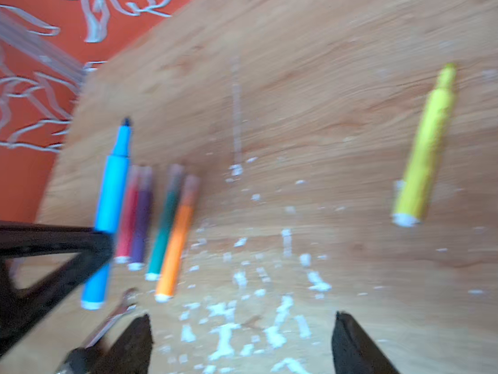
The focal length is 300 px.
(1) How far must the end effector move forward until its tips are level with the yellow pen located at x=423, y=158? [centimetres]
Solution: 12.7
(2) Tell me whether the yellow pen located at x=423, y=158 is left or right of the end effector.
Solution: right
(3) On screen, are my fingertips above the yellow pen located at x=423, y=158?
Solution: no
